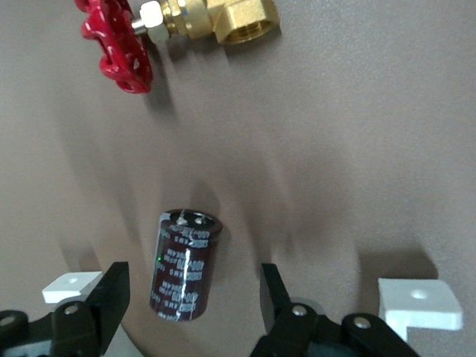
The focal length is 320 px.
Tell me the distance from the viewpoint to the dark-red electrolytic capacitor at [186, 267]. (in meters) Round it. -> It's about 0.15 meters away.
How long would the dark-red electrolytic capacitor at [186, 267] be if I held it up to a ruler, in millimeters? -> It's 53 millimeters long.
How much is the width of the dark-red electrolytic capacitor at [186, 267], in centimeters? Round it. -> I'd say 3 centimeters.
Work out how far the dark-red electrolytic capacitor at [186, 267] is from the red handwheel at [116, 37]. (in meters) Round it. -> I'd say 0.10 meters.
